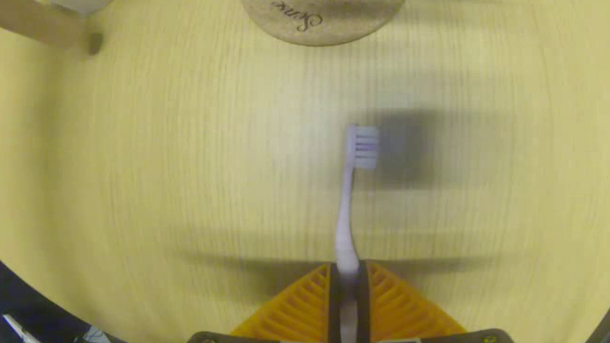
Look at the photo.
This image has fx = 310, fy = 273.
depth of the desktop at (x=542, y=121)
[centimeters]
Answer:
Approximately 13.6 cm.
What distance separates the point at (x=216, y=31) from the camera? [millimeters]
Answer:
Approximately 164 mm.
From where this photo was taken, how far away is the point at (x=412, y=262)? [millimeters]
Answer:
Approximately 161 mm.
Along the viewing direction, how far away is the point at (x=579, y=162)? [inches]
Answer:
Approximately 5.2 in.
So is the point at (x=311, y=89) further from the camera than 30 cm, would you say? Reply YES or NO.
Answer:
NO.
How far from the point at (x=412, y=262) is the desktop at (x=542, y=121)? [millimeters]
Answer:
Approximately 122 mm.
